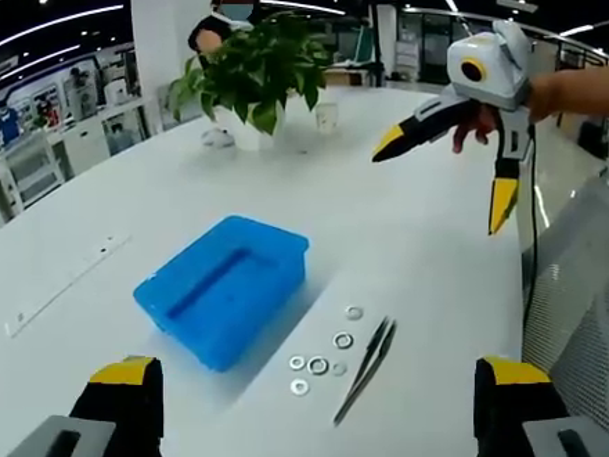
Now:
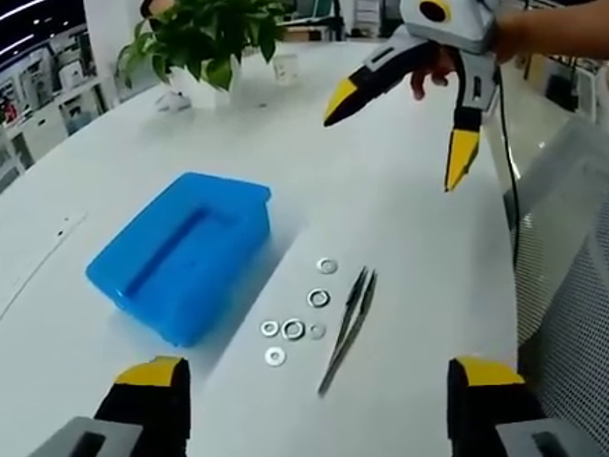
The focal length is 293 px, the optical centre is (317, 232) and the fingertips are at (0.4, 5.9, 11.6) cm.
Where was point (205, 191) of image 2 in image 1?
[248, 235]
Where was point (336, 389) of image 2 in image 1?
[350, 420]
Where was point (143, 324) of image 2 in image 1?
[182, 346]
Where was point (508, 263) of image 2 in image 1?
[518, 322]
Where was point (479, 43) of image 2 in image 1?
[512, 100]
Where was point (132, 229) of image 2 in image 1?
[180, 261]
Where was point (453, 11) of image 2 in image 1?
[488, 71]
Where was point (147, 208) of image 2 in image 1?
[195, 244]
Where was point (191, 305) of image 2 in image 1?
[228, 335]
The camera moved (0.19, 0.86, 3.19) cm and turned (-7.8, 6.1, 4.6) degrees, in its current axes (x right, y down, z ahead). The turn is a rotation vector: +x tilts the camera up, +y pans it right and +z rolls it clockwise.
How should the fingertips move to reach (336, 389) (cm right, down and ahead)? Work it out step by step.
In image 1: (350, 420)
Lens distortion: too large to triangulate
Estimated depth ≈ 18.8 cm
Right of the camera ≈ 1.4 cm
Down from the camera ≈ 11.2 cm
From the fingertips = (right, down, depth) − fingertips = (1.4, 11.2, 18.8) − (0.4, 5.9, 11.6) = (1.0, 5.3, 7.2) cm
Is that point where the fingertips would close? no
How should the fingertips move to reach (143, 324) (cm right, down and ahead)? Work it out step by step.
In image 1: (182, 346)
Lens distortion: too large to triangulate
Estimated depth ≈ 22.5 cm
Right of the camera ≈ -16.0 cm
Down from the camera ≈ 8.5 cm
From the fingertips = (right, down, depth) − fingertips = (-16.0, 8.5, 22.5) − (0.4, 5.9, 11.6) = (-16.4, 2.6, 10.9) cm
Is that point where the fingertips would close? no
